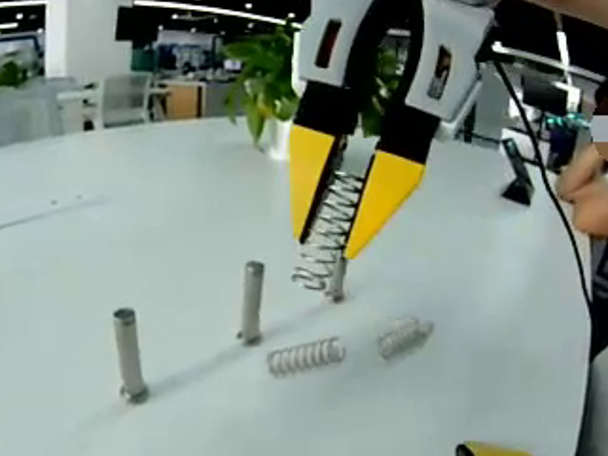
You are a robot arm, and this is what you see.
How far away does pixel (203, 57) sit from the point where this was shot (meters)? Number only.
5.841
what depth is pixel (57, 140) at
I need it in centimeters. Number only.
88.2
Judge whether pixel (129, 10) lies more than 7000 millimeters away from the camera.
No.
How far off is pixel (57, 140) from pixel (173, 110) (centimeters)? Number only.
399.0
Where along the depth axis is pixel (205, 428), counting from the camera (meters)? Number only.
0.186
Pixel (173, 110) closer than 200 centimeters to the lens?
No.
